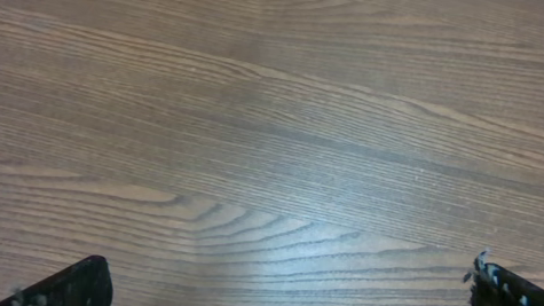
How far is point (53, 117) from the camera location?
38.6cm

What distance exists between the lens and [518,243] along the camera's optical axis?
37.6cm

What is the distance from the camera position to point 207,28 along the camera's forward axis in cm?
43.4

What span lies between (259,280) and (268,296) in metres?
0.017

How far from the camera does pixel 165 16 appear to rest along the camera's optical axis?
43.5 cm

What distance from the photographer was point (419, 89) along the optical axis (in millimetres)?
427

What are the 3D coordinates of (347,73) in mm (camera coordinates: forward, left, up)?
(427, -89, 92)

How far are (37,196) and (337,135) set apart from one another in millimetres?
298

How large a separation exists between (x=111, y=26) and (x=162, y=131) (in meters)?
0.141

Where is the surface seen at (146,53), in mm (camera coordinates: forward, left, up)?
(417, 138, 110)

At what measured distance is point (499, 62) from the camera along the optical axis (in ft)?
1.472

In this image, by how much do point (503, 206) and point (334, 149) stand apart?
0.639ft

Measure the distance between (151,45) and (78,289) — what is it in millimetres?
378

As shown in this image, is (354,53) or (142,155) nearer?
(142,155)

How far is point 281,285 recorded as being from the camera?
0.349 metres

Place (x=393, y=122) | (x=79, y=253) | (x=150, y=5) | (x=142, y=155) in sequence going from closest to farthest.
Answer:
(x=79, y=253), (x=142, y=155), (x=393, y=122), (x=150, y=5)

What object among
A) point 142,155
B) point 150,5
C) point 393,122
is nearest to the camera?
point 142,155

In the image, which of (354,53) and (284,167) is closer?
(284,167)

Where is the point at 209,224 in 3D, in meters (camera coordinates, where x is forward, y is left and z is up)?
(0.363, 0.060, -0.068)

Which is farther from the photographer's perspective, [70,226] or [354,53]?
[354,53]

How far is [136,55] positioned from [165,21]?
0.054 metres

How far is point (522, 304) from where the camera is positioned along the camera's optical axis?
2.84 inches

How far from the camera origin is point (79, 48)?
0.413 meters
